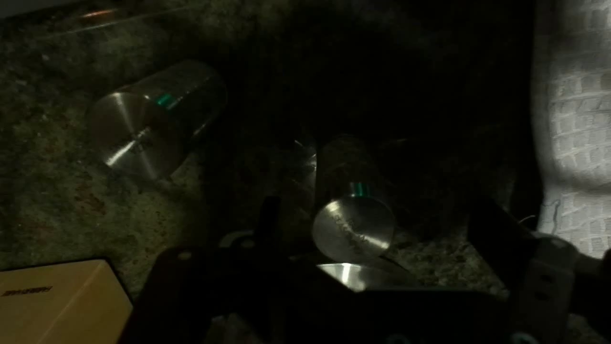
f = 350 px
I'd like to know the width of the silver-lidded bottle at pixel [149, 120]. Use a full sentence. The width of the silver-lidded bottle at pixel [149, 120] is 0.047 m.
